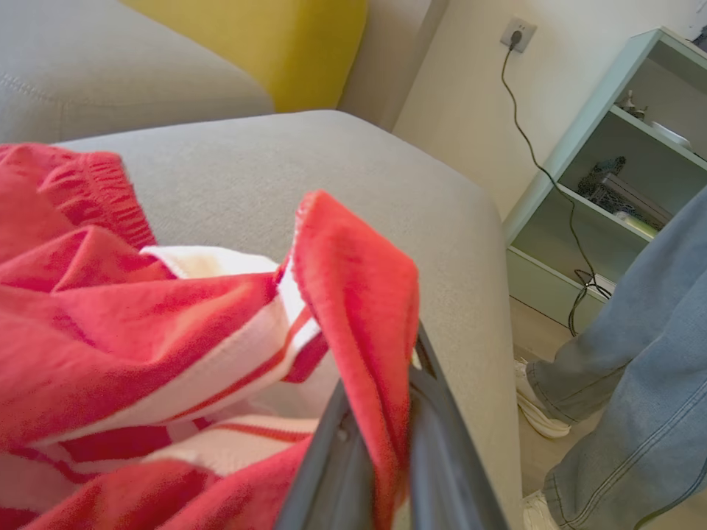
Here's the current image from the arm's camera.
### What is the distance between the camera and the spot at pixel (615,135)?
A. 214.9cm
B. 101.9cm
B. 101.9cm

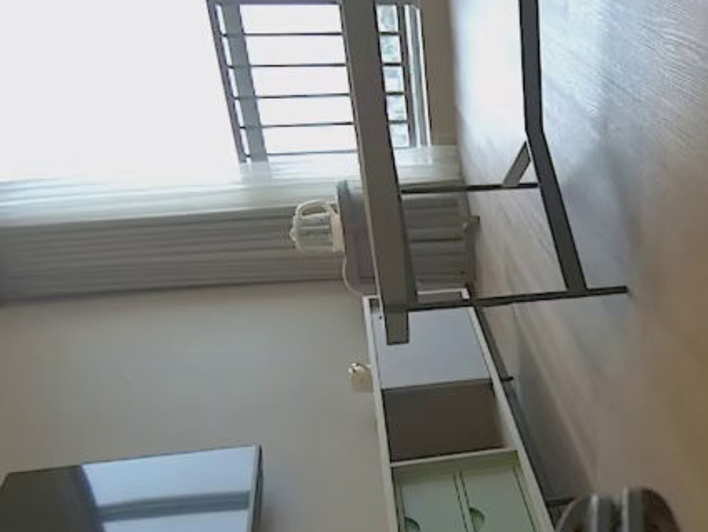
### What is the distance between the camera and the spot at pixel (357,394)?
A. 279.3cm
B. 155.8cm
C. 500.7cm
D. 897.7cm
A. 279.3cm

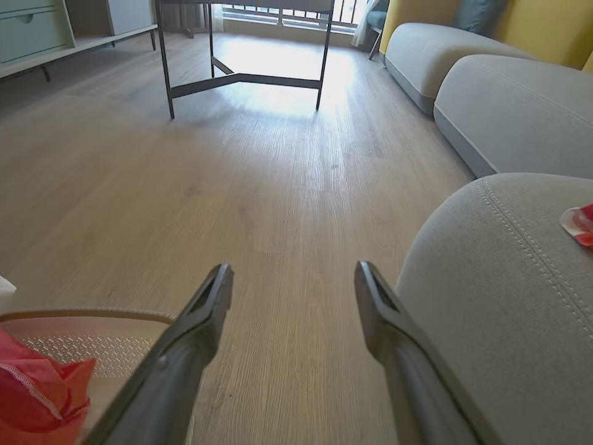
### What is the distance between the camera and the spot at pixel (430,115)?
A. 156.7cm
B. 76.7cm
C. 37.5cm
A. 156.7cm

